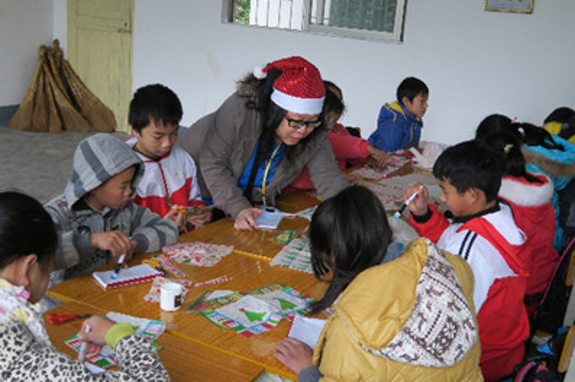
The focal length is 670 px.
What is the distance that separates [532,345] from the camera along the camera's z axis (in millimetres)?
2417

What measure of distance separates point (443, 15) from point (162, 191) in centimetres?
370

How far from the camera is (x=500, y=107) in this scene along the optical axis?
5547 mm

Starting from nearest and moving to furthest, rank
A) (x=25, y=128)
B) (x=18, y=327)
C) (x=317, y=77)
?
(x=18, y=327) < (x=317, y=77) < (x=25, y=128)

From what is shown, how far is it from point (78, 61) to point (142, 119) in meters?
5.70

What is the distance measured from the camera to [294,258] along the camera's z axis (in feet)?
7.85

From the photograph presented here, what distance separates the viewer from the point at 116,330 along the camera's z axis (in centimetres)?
148

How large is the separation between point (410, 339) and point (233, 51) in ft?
18.7

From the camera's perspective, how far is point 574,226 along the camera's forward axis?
3.52m

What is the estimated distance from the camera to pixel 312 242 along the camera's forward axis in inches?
64.6

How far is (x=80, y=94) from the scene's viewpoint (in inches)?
307

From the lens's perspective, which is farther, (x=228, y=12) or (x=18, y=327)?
(x=228, y=12)

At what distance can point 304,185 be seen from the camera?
3.37m

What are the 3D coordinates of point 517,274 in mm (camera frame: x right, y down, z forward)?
(682, 246, 1973)

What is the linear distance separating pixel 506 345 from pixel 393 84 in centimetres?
422

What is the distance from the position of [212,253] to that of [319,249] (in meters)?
0.84

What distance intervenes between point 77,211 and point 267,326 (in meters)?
0.79

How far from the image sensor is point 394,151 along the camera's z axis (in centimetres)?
438

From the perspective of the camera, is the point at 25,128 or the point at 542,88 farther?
the point at 25,128

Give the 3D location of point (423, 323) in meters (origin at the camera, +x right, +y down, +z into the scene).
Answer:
(0.27, 0.27, 1.34)

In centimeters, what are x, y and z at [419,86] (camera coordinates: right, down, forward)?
(87, -69, 439)

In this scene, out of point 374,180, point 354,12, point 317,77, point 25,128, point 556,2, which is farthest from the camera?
point 25,128

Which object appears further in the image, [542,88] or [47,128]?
[47,128]
